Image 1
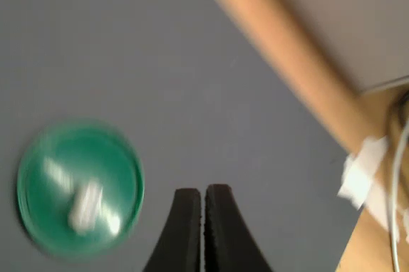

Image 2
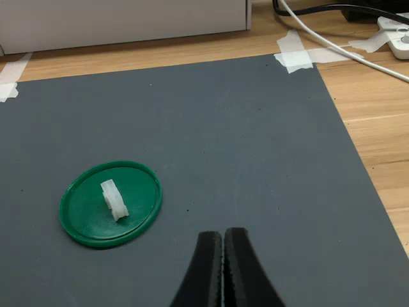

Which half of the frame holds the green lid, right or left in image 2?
left

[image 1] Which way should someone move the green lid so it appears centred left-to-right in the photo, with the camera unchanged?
right

